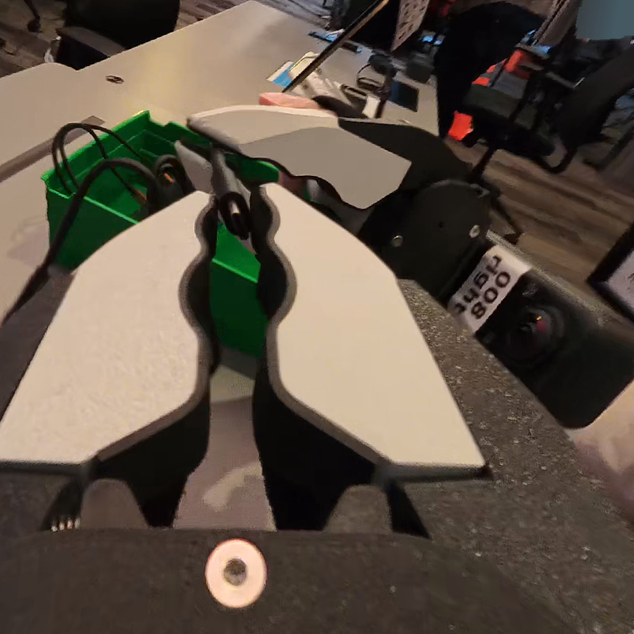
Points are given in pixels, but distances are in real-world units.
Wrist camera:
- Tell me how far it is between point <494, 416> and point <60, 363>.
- approx. 0.064 meters
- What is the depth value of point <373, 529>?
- approx. 0.063 meters
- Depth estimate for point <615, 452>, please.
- approx. 0.424 meters
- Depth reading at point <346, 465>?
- approx. 0.071 meters
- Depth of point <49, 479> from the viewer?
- approx. 0.061 meters
